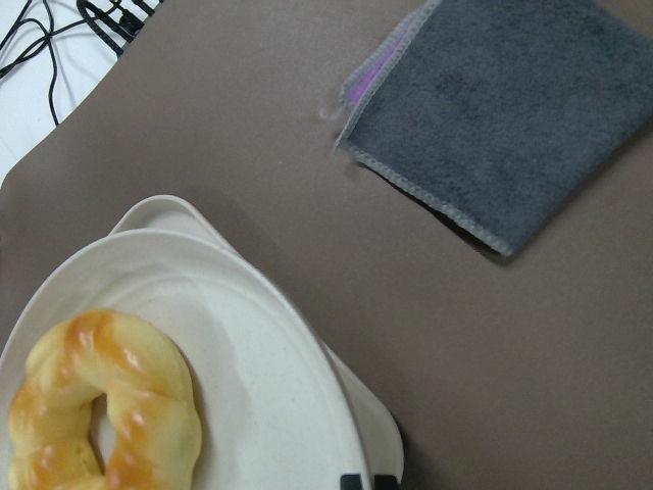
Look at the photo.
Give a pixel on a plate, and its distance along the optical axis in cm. x=256, y=347, 19.5 centimeters
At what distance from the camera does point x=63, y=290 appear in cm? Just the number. 23.2
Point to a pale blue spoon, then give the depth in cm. Not in frame.
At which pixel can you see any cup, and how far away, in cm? Can't see any cup.
